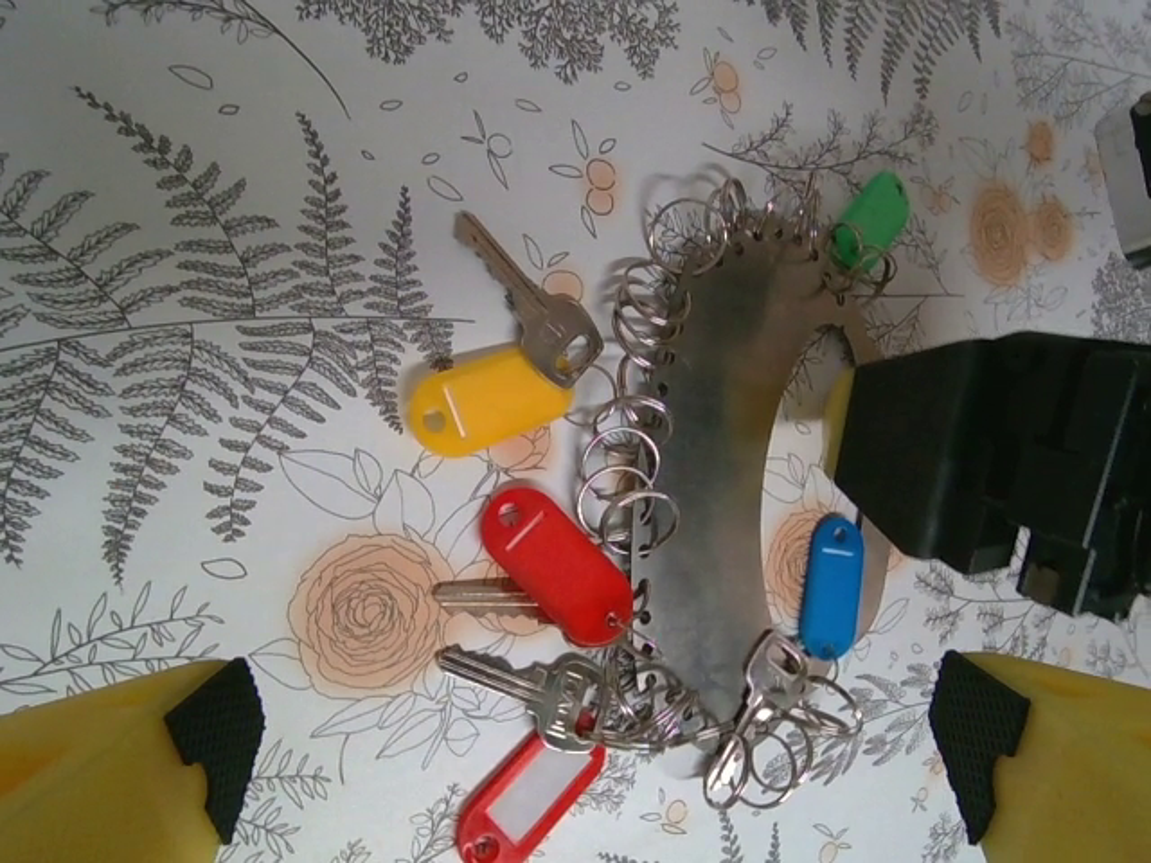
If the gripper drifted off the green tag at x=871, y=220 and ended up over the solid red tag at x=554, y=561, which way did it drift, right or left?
Left

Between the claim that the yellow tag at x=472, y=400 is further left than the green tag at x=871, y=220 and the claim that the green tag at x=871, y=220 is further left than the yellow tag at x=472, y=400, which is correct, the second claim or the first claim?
The first claim

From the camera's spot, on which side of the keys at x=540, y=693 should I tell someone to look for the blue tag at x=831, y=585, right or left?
Right

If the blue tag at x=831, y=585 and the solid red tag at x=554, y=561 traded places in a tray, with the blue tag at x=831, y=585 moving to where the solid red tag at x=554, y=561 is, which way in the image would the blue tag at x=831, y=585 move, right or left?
Left

